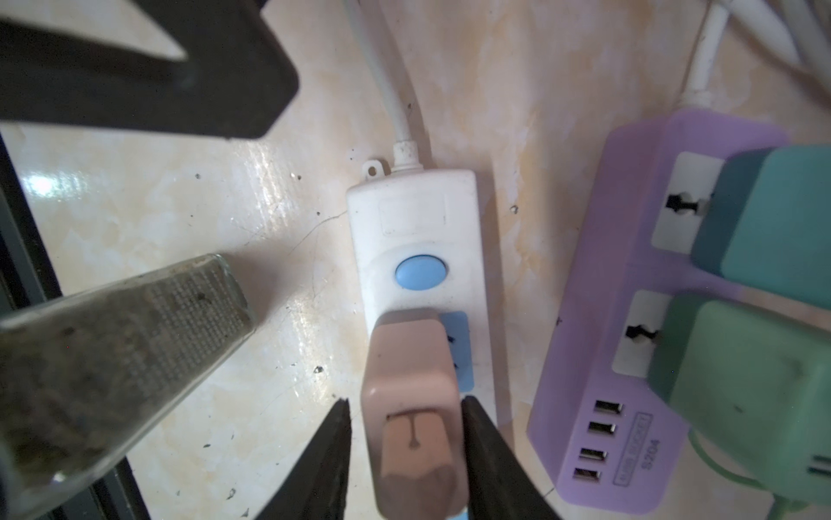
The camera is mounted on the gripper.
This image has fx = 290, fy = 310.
wrist frame vert delta from the gripper axis to the round blue button: 3.0cm up
the green adapter seen at (740, 369) left or right of hand: right
approach-axis distance from the gripper tips to the white power strip seen at (413, 213): 4.2cm
Image up/down needed from the gripper's centerline for the white power strip seen at (413, 213): up
TCP to the round blue button along tool axis: 3.4cm
lateral gap from the gripper to the round blue button: 0.9cm right
Euclidean distance to the purple power strip seen at (619, 266) from fingertips: 9.9cm
